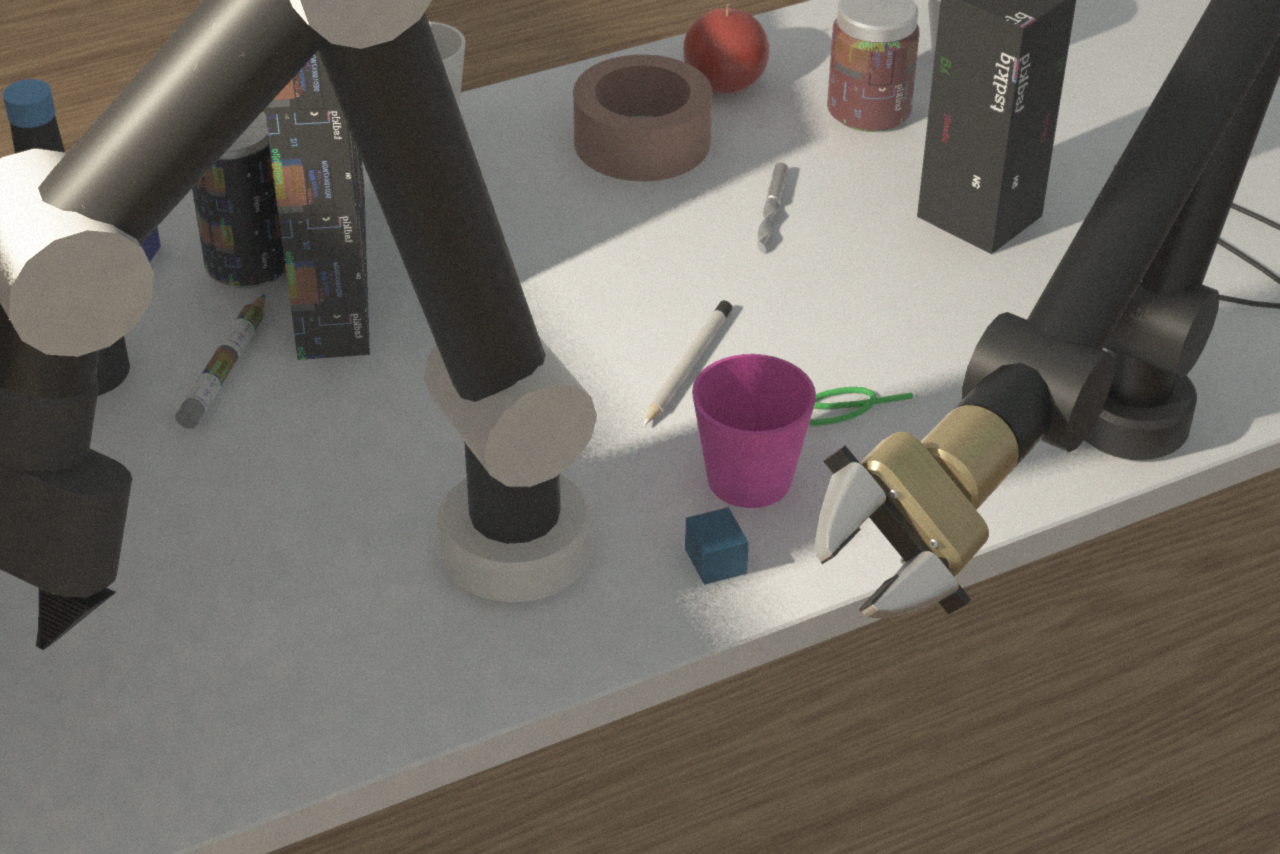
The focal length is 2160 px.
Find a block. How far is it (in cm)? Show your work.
Pixel: (716, 545)
Endpoints: (708, 512), (725, 578)
Size in pixels = sqrt((725 - 708)^2 + (578 - 512)^2) = 68 px
True size ≈ 4.3 cm
Distance from the camera = focal length * true size / size in pixels = 2160 * 4.3 / 68 = 136.6 cm
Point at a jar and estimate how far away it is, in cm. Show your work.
Pixel: (873, 63)
Endpoints: (830, 61), (915, 67)
Size in pixels = sqrt((915 - 830)^2 + (67 - 61)^2) = 85 px
True size ≈ 6.8 cm
Distance from the camera = focal length * true size / size in pixels = 2160 * 6.8 / 85 = 172.8 cm
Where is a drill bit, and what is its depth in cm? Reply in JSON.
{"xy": [772, 204], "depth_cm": 166.1}
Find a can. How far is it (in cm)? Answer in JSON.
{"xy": [241, 213], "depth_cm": 154.4}
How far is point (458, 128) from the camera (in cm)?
113.4
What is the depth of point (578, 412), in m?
1.280
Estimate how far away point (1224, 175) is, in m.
1.368
